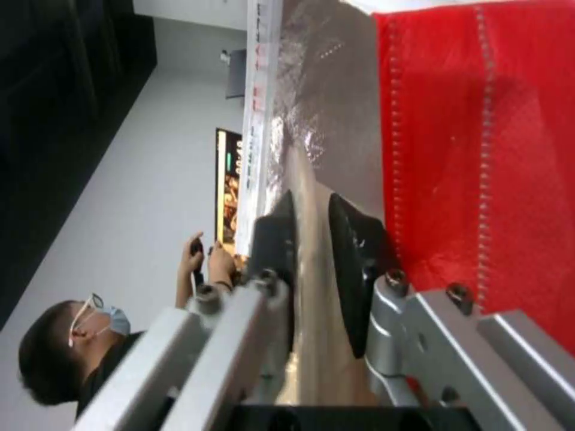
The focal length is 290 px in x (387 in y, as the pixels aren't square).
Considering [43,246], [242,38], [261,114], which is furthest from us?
[242,38]

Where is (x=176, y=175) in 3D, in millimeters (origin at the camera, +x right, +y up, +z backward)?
(-1492, 429, -3961)

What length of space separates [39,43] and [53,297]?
2326mm

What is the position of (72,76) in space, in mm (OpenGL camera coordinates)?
(-2992, 1472, -4026)

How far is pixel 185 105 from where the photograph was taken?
4.82 metres

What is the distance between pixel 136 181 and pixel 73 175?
0.73 m

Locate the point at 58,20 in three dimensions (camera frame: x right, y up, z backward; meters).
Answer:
(-2.841, 1.838, -3.601)

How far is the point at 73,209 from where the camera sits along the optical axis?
3426mm

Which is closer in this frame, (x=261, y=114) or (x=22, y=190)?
(x=261, y=114)

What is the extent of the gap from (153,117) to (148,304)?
2551 millimetres

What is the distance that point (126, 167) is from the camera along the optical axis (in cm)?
392.4

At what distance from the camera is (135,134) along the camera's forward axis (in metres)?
4.29

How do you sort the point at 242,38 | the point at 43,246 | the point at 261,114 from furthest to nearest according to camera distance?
the point at 242,38, the point at 43,246, the point at 261,114

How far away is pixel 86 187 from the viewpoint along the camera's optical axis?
11.912 ft

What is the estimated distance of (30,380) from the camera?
0.81 metres

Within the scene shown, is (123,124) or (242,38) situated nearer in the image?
(123,124)

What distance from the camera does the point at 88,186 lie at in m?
3.65

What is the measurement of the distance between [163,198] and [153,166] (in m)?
0.52

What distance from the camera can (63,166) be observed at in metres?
3.67

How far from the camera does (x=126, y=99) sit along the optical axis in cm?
467.0

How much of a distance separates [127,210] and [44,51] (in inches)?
70.09

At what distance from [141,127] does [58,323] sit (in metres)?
4.05

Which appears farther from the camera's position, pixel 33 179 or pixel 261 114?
pixel 33 179
